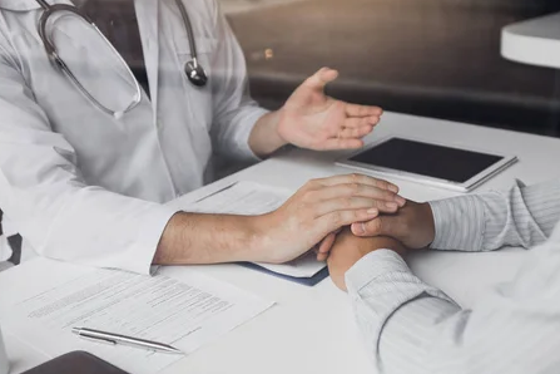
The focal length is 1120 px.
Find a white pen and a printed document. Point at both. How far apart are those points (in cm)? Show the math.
White pen: pixel (124, 340), depth ≈ 122.2 cm
Printed document: pixel (130, 315), depth ≈ 128.2 cm
Gap in the image plane ≈ 2.2 cm
Depth gap = 128.2 - 122.2 = 6.0 cm
Distance = sqrt(gap in the image plane^2 + depth gap^2) = sqrt(2.2^2 + 6.0^2) = 6.4 cm
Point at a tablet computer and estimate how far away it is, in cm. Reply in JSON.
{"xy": [429, 163], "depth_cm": 170.9}
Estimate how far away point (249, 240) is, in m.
1.392
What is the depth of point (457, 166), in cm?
169.5
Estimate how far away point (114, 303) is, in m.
1.315
